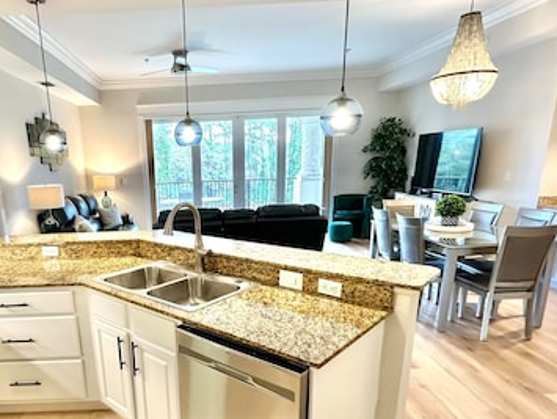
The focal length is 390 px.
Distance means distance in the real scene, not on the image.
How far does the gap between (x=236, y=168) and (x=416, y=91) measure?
320 cm

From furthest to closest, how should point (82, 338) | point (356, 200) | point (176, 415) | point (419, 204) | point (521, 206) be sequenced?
point (356, 200) > point (419, 204) > point (521, 206) > point (82, 338) > point (176, 415)

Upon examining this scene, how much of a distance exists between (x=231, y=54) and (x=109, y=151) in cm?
299

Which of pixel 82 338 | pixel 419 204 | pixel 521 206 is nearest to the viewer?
pixel 82 338

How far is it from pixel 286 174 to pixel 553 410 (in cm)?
587

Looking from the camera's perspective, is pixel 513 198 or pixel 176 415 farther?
pixel 513 198

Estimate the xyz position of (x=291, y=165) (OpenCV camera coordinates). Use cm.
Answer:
(12, -76, 798)

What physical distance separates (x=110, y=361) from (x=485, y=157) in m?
5.48

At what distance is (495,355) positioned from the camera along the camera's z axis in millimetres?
3255

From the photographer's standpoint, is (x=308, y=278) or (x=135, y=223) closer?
(x=308, y=278)

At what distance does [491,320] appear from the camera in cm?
399

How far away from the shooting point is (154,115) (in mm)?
7319

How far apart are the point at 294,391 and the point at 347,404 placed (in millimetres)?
375

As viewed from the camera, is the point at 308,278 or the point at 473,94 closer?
the point at 308,278

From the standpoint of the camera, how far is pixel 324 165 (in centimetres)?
804

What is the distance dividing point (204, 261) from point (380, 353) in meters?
1.02

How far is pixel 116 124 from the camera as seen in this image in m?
7.21

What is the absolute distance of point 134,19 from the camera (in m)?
4.12

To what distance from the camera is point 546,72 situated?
5176 millimetres

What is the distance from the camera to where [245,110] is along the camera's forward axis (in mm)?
7592

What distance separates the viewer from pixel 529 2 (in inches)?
190

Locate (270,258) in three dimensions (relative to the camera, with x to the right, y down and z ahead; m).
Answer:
(-0.06, 0.26, 2.05)

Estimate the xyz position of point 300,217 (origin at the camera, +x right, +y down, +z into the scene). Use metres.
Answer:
(0.19, 0.13, 4.77)
